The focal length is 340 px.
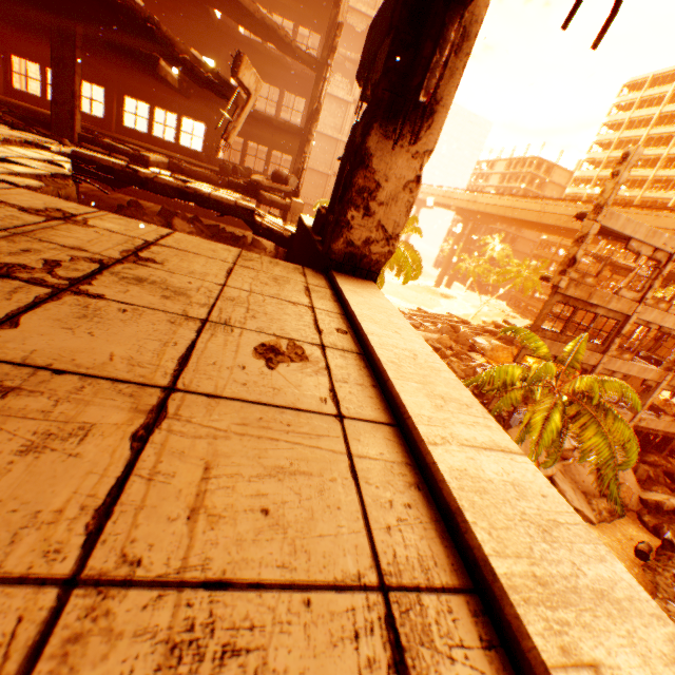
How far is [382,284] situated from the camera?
72.1 ft

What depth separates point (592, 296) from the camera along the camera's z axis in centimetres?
1623

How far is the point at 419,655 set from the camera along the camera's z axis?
605 mm

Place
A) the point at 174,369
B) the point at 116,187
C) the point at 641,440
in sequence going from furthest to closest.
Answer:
the point at 641,440 > the point at 116,187 > the point at 174,369

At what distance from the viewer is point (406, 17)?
2346 millimetres

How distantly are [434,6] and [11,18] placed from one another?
57.3 feet

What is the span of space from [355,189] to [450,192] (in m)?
79.5

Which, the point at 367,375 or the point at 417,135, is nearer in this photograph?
the point at 367,375

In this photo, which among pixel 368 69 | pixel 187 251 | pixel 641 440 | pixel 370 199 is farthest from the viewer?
pixel 641 440

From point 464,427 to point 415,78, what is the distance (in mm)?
2363

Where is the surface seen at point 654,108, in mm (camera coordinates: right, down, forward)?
(48890, -35386, 52062)

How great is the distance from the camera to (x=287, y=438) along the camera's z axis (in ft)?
3.30

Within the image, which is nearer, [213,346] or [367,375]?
[213,346]

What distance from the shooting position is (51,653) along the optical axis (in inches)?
18.5

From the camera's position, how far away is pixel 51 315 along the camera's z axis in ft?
3.92

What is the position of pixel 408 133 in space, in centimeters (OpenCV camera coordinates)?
(56, -161, 266)

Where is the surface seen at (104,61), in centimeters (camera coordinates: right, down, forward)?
(-960, -1138, 1393)

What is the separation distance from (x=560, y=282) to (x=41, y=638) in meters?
18.7

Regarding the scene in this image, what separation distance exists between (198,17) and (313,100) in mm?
5960

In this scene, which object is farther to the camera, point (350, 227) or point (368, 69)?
point (368, 69)

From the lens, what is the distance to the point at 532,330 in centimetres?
1669

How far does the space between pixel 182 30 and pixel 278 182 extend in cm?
1172

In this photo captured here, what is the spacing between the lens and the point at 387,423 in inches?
48.9
